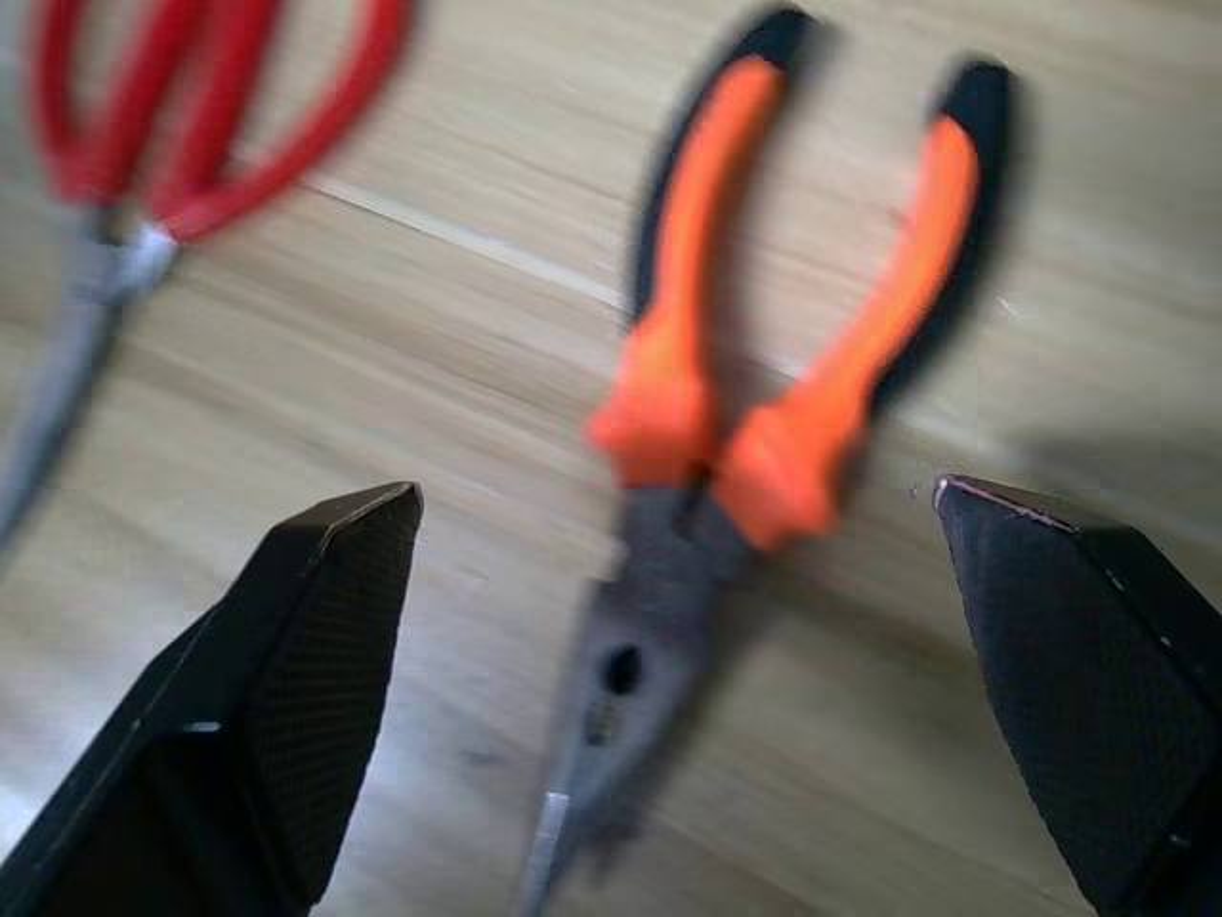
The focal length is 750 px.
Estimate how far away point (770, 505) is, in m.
0.114
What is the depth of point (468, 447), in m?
0.149
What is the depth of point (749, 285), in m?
0.137
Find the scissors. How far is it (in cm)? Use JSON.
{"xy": [707, 511], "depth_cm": 11.8}
